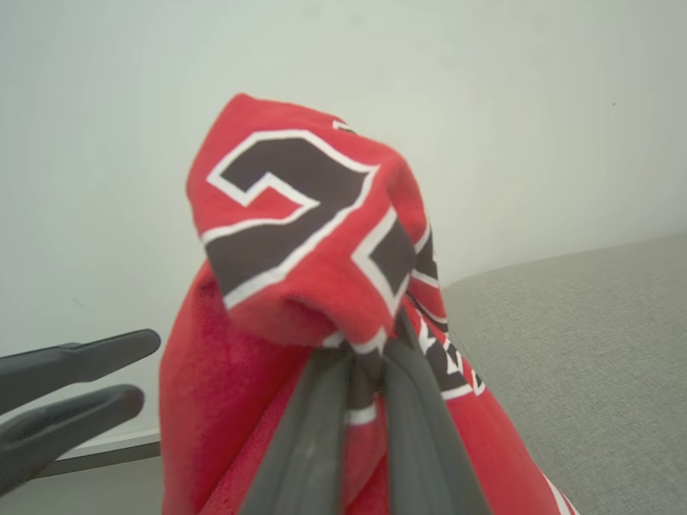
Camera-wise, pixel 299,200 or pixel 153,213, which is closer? pixel 299,200
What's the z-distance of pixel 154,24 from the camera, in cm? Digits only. 50.7
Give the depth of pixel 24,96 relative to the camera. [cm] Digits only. 52.4
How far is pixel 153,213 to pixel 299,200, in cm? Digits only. 57.6
